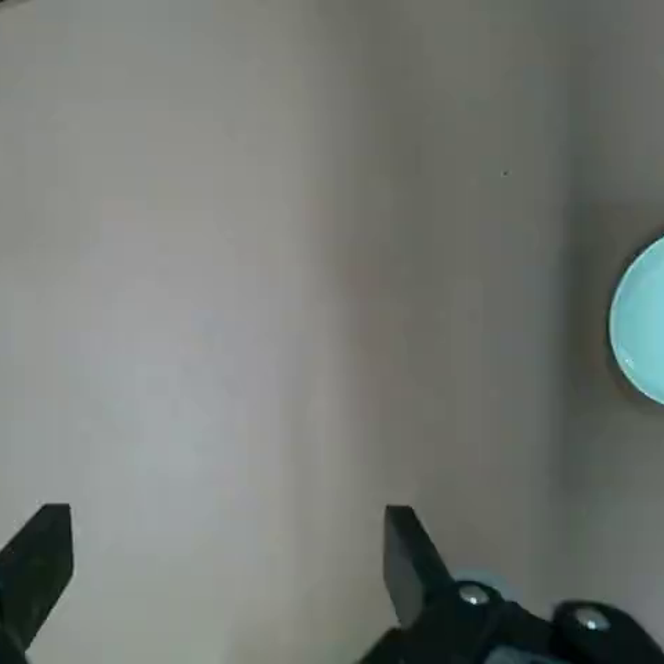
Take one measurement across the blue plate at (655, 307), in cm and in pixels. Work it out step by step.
Actual size: about 16.7 cm
Edges: (654, 244), (654, 399)
Size in the image = 399 - 244 = 155 px
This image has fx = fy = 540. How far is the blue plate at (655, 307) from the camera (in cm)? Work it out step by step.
Depth = focal length * actual size / size in the image = 540 * 16.7 / 155 = 58.2 cm
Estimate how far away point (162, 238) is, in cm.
58.2
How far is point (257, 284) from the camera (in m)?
0.588
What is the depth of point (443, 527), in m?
0.622
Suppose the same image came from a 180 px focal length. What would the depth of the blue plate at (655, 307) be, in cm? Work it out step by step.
Depth = focal length * actual size / size in the image = 180 * 16.7 / 155 = 19.4 cm
